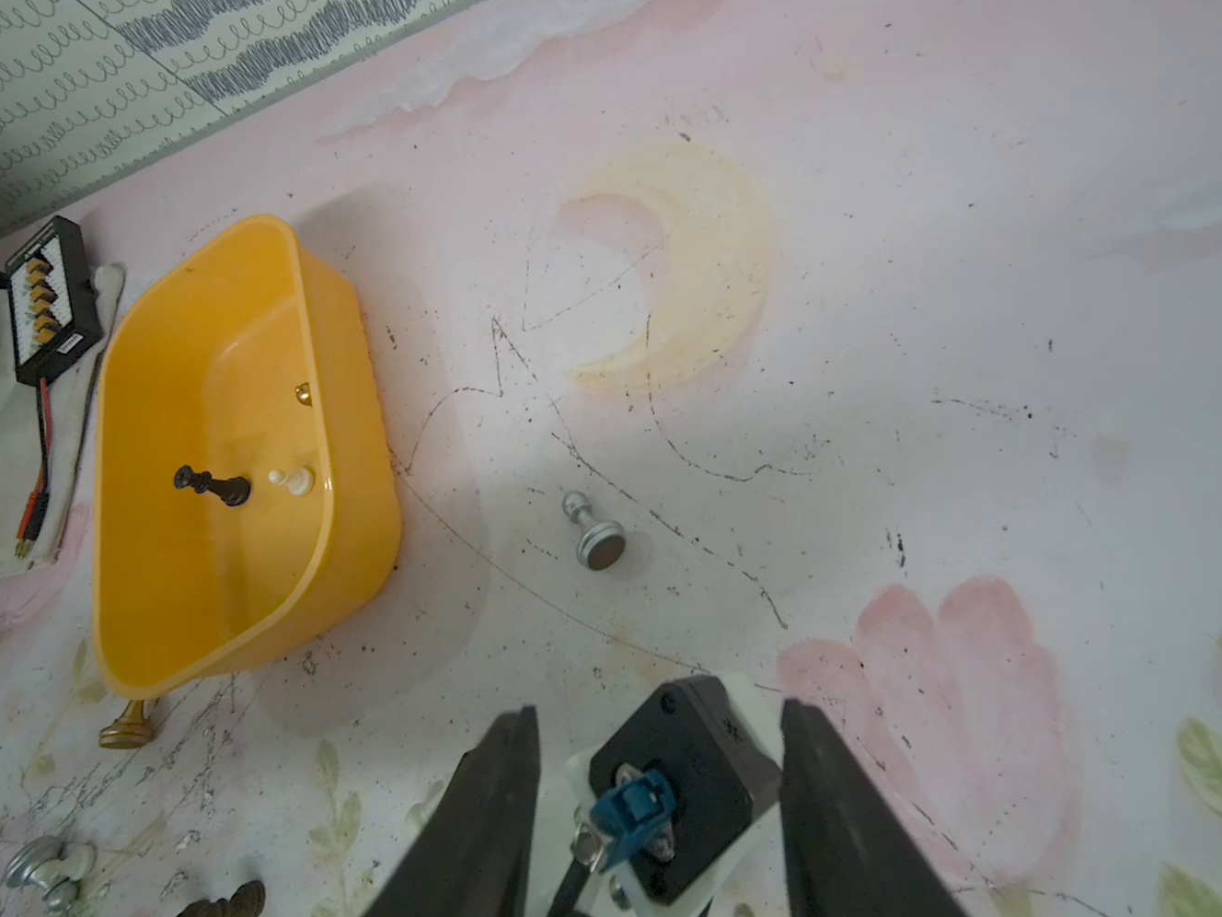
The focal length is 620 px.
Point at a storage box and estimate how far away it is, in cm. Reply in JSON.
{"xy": [158, 388], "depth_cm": 41.7}
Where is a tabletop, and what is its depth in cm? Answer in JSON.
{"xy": [1018, 329], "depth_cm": 27.3}
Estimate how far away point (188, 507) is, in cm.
39.7
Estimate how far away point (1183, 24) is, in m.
0.287
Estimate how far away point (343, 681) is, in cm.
34.0
